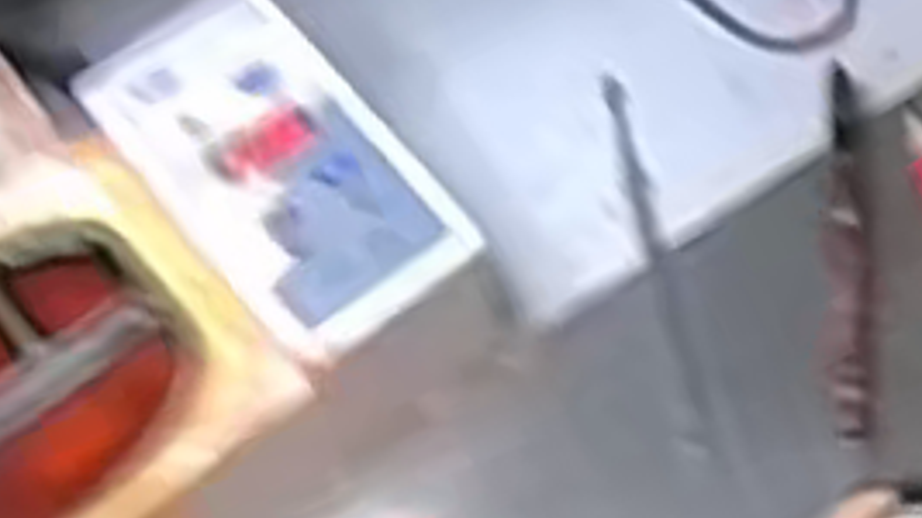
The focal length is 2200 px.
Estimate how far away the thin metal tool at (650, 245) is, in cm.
65.6
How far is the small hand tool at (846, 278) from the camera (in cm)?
64.3
